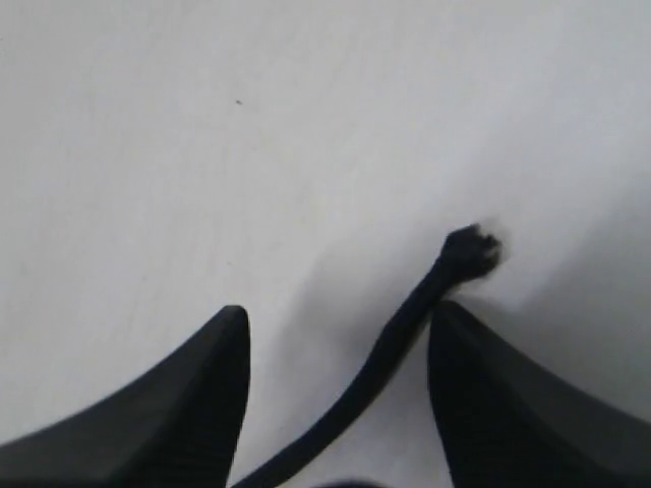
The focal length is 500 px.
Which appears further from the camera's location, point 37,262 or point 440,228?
point 37,262

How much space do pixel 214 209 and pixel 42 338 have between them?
0.328 feet

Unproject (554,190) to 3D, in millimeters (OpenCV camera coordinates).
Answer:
(53, -7, 115)

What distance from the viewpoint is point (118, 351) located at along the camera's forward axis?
181mm

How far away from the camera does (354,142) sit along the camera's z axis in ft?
0.455

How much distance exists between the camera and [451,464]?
0.107 metres

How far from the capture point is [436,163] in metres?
0.128

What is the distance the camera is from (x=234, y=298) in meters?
0.158

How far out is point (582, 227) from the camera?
0.113 meters

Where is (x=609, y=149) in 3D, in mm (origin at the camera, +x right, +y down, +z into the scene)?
(62, -16, 110)

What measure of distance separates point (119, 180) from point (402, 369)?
0.393ft

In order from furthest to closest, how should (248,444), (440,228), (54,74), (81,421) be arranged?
(54,74)
(248,444)
(440,228)
(81,421)

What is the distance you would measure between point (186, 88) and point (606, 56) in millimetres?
122

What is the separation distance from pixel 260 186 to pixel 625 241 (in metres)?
0.096

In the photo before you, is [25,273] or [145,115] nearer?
[145,115]

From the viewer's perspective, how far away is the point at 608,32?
0.363 ft

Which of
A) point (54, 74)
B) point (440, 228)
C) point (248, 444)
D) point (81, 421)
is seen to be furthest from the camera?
point (54, 74)

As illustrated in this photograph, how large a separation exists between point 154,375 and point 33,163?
0.525 feet

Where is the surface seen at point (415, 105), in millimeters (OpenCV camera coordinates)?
(24, -31, 131)

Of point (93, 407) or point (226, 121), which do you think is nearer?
point (93, 407)

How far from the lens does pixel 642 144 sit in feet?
0.353

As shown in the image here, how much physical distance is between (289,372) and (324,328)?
0.018 metres

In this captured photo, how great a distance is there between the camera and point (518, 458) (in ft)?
0.235
